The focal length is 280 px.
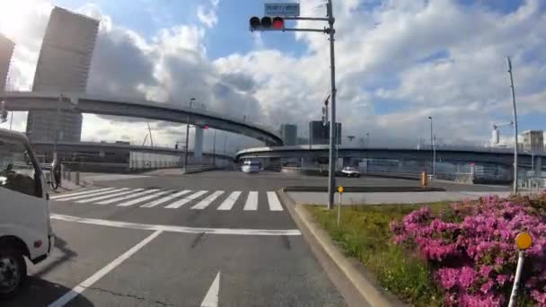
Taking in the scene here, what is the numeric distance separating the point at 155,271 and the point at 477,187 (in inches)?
1268

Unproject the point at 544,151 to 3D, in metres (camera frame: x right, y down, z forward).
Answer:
(60.00, -0.50, 62.28)

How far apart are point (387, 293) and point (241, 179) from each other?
85.0 feet

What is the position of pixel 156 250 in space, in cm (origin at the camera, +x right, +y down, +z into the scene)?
(-245, 206, 595)

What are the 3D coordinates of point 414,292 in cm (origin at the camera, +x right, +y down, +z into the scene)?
(172, 169, 344)

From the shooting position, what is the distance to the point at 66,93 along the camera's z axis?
51.0 m

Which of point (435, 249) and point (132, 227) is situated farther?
point (132, 227)

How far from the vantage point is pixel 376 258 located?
4.60m

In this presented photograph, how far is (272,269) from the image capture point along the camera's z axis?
5023mm

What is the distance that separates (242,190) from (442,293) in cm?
1607

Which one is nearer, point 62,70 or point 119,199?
point 119,199

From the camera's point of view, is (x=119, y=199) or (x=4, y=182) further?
(x=119, y=199)

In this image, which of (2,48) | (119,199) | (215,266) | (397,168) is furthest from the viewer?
(397,168)

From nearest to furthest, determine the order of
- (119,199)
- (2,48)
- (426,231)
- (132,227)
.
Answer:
1. (426,231)
2. (132,227)
3. (119,199)
4. (2,48)

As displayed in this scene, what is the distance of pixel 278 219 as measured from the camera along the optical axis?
9766 millimetres

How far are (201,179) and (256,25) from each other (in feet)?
68.8

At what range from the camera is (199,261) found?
5332mm

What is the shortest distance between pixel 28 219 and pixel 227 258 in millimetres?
3221

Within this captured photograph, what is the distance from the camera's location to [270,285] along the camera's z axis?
4312mm

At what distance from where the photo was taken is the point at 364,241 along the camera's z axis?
554cm

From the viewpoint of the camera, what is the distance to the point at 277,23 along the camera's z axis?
26.8ft

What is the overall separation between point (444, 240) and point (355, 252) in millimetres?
1667

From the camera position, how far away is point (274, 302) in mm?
3762
